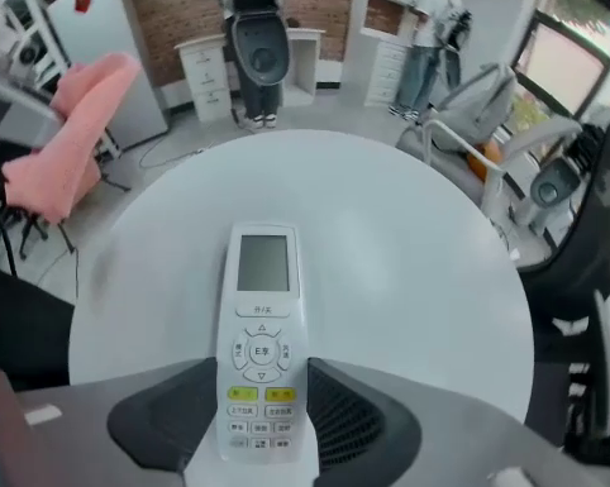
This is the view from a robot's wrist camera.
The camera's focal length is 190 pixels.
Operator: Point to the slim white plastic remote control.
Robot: (262, 325)
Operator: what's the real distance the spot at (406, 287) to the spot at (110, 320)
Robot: 10.8 inches
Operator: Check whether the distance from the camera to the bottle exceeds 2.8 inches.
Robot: Can't see any bottle
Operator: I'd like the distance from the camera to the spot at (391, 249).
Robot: 7.1 inches
